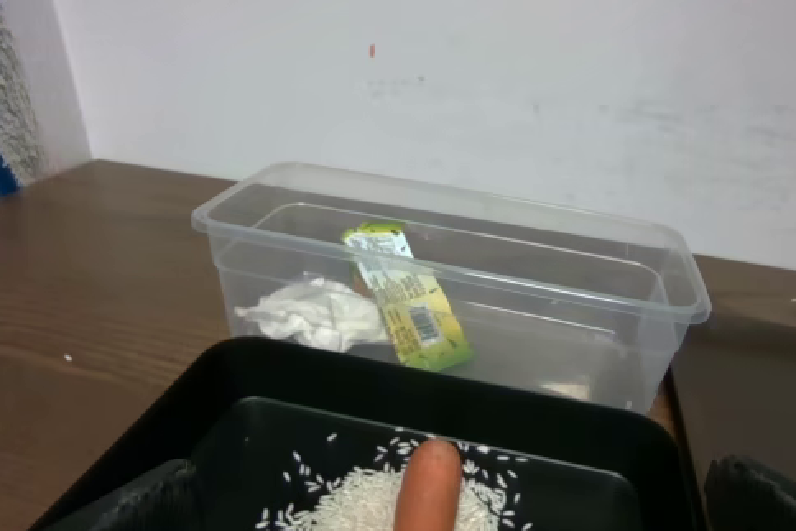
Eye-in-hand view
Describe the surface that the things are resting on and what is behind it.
The things are on a dark brown wooden surface against a white wall.
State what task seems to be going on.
Probably picking up the orange object from the rice
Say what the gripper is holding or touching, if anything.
Nothing that can be seen
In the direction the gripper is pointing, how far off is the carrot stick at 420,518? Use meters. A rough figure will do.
0.10 m
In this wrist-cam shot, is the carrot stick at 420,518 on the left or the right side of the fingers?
left
